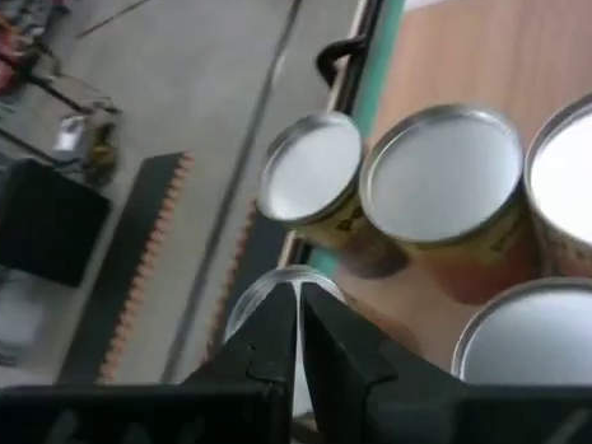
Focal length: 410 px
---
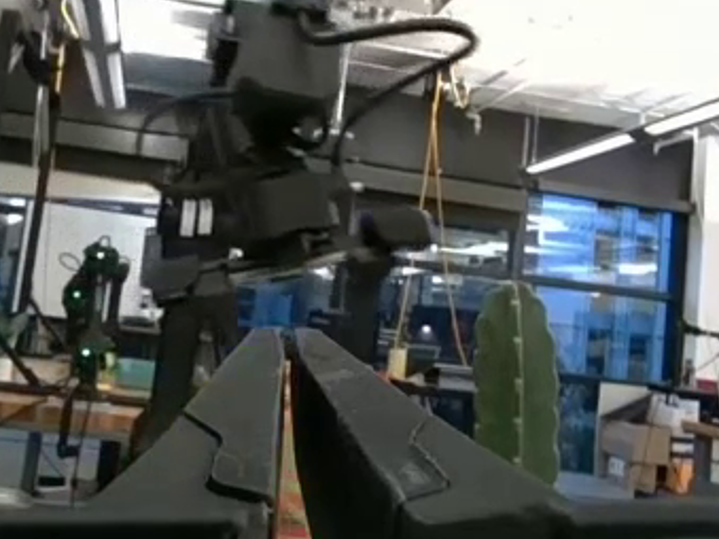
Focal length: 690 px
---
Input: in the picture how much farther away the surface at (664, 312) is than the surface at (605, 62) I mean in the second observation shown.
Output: The gap is 1112 mm.
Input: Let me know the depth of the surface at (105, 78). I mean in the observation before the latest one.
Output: Maybe 3475 mm.
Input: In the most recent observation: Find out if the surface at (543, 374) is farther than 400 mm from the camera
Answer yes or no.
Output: yes
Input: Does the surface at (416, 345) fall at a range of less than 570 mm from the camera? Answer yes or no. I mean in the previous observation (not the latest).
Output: yes
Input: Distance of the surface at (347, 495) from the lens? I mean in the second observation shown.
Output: Its depth is about 76 mm.
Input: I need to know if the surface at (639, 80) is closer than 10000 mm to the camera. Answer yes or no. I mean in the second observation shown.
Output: yes
